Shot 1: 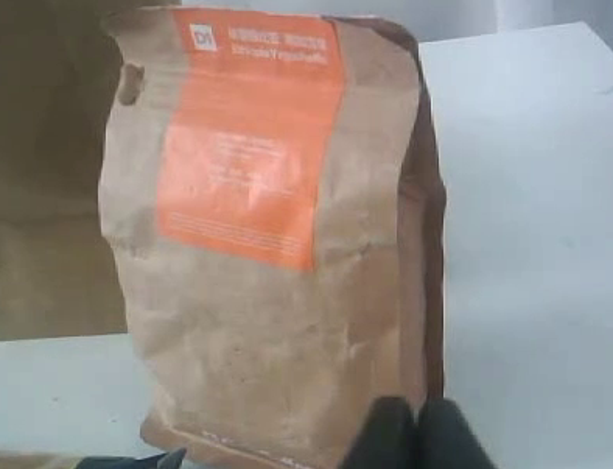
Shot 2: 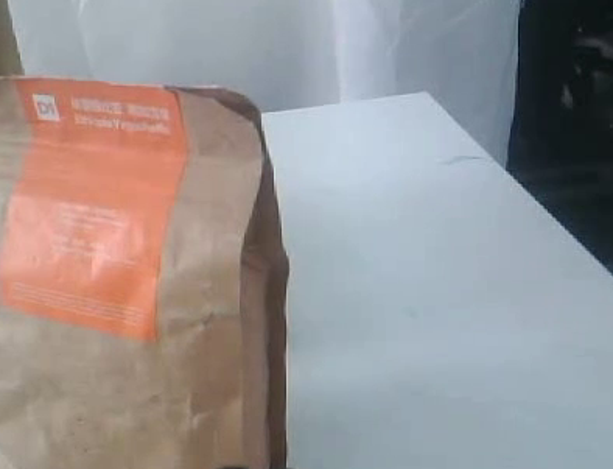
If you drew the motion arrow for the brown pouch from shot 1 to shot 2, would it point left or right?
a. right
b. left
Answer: b
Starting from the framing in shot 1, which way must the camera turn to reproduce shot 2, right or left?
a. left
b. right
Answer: b
